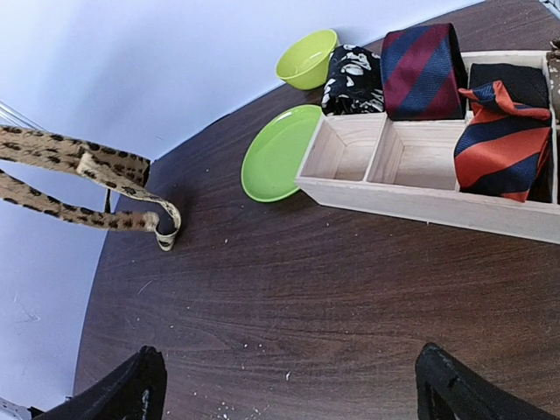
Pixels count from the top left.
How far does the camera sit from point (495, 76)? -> It's roughly 18.1 cm from the lens.
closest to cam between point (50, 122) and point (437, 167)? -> Point (437, 167), by the look of it.
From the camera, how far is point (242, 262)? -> It's 36.7 cm away.
